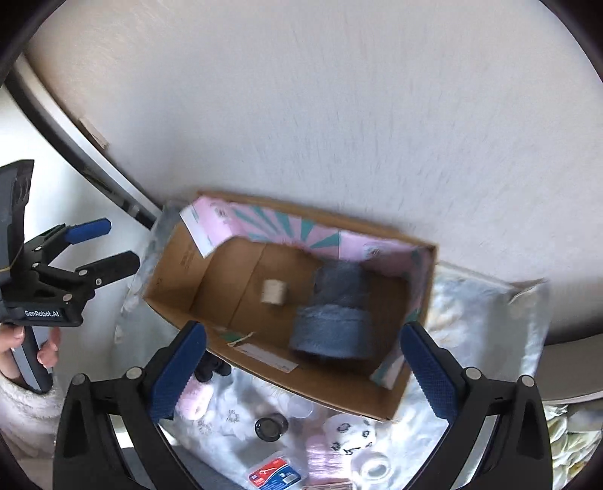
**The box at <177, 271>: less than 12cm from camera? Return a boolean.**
false

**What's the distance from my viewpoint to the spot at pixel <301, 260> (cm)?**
about 33.7cm

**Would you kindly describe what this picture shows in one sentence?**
An open cardboard box with a rolled or folded blue-grey fabric item and a small pale object inside sits on a silvery, crinkled surface among various small items, with dark gripper jaws in the foreground and another hand-held gripper at the left.

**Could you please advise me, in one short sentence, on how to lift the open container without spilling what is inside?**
Keep it level and support it from underneath or on opposite sides.

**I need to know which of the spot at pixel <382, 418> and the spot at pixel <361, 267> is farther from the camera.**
the spot at pixel <361, 267>

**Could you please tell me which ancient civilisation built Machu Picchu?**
The Inca

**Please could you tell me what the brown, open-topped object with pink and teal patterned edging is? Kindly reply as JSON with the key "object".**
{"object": "cardboard box"}

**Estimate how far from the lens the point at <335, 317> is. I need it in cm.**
about 23.1cm

